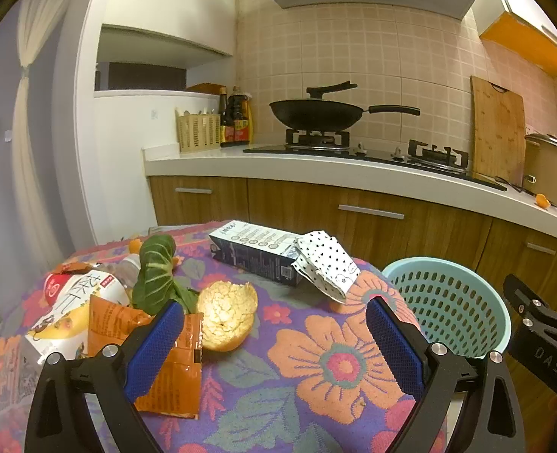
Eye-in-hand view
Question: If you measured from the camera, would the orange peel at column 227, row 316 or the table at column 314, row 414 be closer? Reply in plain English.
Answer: From the camera's viewpoint, the closer of the orange peel at column 227, row 316 and the table at column 314, row 414 is the table.

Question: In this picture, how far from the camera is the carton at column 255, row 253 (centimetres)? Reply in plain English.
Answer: Judging by eye, the carton at column 255, row 253 is 27.4 centimeters from the camera.

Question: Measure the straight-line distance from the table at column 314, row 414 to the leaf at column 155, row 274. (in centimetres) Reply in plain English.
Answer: Measured in 3D, the distance from the table at column 314, row 414 to the leaf at column 155, row 274 is 16.4 centimeters.

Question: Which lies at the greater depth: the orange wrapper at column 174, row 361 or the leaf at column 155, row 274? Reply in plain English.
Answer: For the orange wrapper at column 174, row 361 versus the leaf at column 155, row 274, the deeper object is the leaf.

